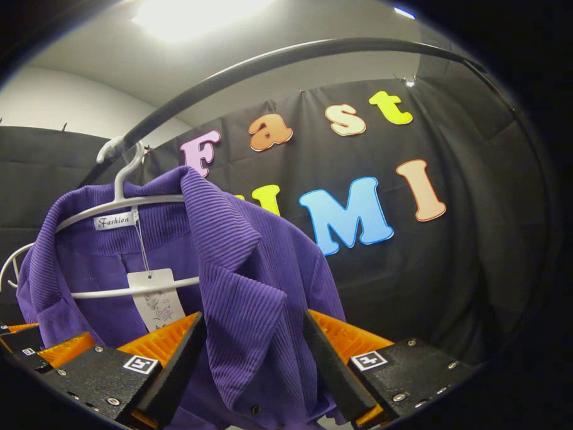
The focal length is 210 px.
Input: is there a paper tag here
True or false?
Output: True
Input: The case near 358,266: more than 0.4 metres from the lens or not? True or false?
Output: No case in this image
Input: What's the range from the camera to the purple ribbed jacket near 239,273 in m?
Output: About 0.162 metres
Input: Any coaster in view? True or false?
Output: False
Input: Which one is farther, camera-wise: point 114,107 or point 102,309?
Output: Point 114,107
